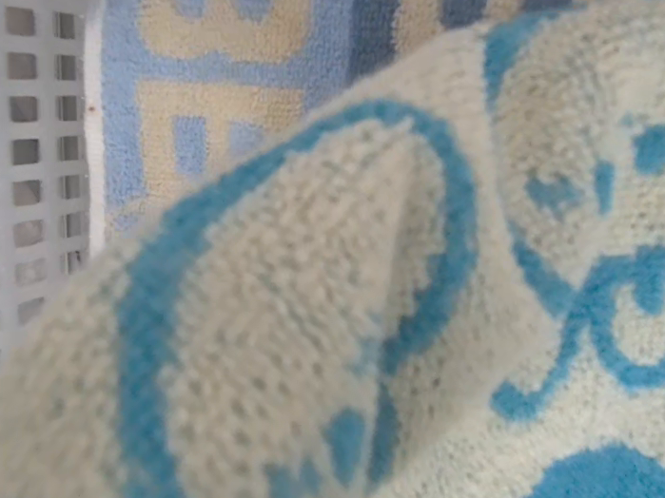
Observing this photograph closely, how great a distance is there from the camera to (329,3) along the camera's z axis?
13.6 cm

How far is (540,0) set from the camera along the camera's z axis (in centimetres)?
12.8

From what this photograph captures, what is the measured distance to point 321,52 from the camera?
138mm

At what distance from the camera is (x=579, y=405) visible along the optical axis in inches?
4.58

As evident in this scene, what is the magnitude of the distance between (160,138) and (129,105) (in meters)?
0.01

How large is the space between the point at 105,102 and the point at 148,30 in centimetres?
2.1

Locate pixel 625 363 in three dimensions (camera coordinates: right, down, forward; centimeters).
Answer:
(4.6, 1.7, 11.3)

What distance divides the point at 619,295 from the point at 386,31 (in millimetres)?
65

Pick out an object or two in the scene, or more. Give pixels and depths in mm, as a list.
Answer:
- striped towel (229, 69): 142 mm

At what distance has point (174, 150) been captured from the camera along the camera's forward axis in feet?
0.50

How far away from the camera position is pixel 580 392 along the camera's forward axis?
0.12 m

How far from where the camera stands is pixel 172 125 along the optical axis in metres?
0.15

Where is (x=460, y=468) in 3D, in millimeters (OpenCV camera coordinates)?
(22, 36, 121)

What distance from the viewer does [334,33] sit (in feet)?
0.45
